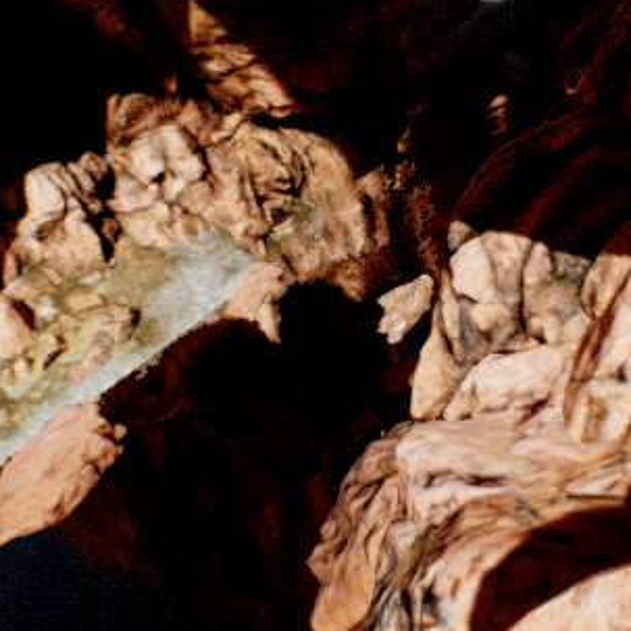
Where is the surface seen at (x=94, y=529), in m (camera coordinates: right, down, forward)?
(-5.56, 5.45, 18.83)

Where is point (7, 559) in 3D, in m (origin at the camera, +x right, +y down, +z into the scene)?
(-7.86, 6.22, 19.30)

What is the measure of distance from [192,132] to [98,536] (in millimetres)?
18237

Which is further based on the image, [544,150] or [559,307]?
[544,150]

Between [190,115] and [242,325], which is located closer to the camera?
[242,325]

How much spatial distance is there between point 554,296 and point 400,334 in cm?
957

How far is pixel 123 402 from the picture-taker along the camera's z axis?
23.6m

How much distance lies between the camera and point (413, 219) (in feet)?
88.3

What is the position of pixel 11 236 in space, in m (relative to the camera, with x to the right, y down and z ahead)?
(-11.57, -3.25, 27.40)

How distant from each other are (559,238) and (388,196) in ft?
63.3

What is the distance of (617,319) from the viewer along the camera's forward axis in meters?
9.12

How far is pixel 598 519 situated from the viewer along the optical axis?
7276mm

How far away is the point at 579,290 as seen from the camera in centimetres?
1102

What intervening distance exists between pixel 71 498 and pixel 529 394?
1434 centimetres

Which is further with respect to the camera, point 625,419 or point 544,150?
point 544,150

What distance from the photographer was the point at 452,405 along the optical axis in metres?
11.6

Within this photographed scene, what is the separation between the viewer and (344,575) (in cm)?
1325

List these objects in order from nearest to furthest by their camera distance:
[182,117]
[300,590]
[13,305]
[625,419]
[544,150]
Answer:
[625,419] → [544,150] → [300,590] → [13,305] → [182,117]

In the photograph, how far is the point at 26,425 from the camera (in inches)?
961

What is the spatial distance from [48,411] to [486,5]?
176 feet

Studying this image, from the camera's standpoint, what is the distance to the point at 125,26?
28.2 m

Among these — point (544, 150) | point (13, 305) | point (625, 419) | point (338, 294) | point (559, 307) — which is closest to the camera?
point (625, 419)

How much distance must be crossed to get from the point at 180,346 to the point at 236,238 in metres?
6.10
